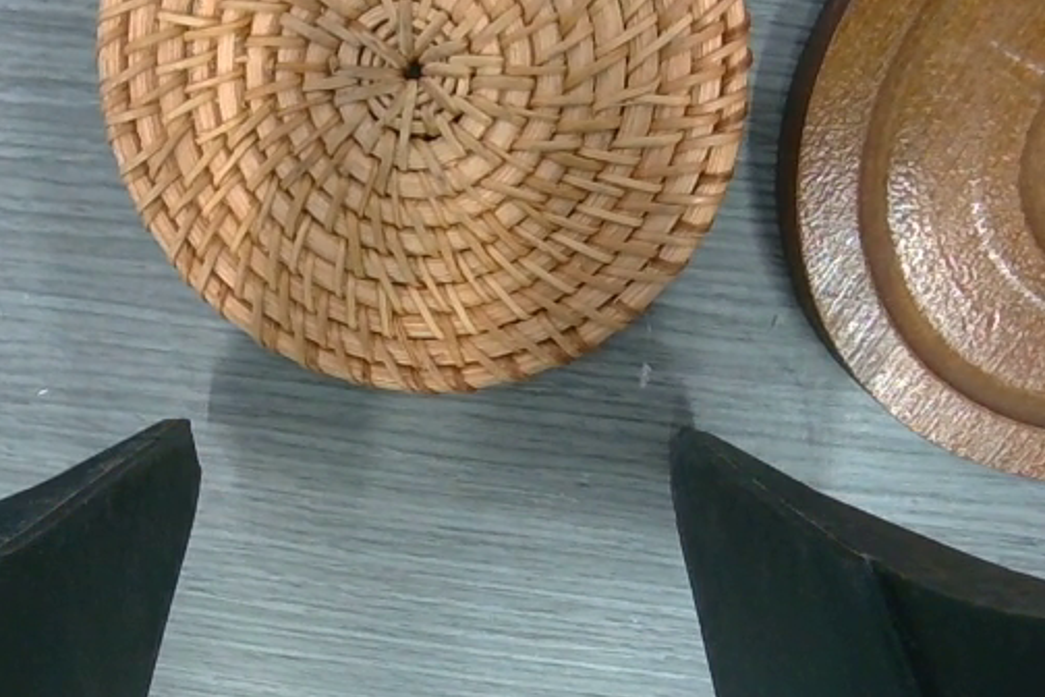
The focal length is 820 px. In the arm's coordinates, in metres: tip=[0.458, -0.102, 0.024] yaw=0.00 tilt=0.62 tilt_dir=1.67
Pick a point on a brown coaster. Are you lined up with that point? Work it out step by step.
Brown coaster: pixel (944, 173)
Spot straight below the gripper: (434, 432)
Offset right in the picture: about 0.079 m
Offset up in the picture: about 0.050 m
Picture right, in the arm's axes = (cos(yaw), sin(yaw)) = (cos(0.00), sin(0.00)) = (1.000, 0.000)
Picture up, in the arm's axes = (-sin(yaw), cos(yaw)) = (0.000, 1.000)
Move = offset right * picture right + offset up * picture up = 0.079 * (1.000, 0.000) + 0.050 * (0.000, 1.000) = (0.079, 0.050) m
New position = tip + move = (0.458, -0.102) + (0.079, 0.050) = (0.537, -0.052) m
Length of the move = sqrt(0.079^2 + 0.050^2) = 0.093 m
Lined up (within 0.02 m)? 0.093 >= 0.02, so no
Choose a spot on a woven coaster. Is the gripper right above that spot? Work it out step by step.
Woven coaster: pixel (428, 94)
Spot straight below the gripper: (434, 432)
Offset right in the picture: about -0.001 m
Offset up in the picture: about 0.061 m
Picture right, in the arm's axes = (cos(yaw), sin(yaw)) = (cos(0.00), sin(0.00)) = (1.000, 0.000)
Picture up, in the arm's axes = (-sin(yaw), cos(yaw)) = (0.000, 1.000)
Move = offset right * picture right + offset up * picture up = -0.001 * (1.000, 0.000) + 0.061 * (0.000, 1.000) = (-0.001, 0.061) m
New position = tip + move = (0.458, -0.102) + (-0.001, 0.061) = (0.457, -0.041) m
Length of the move = sqrt((-0.001)^2 + 0.061^2) = 0.061 m
Lined up (within 0.02 m)? 0.061 >= 0.02, so no
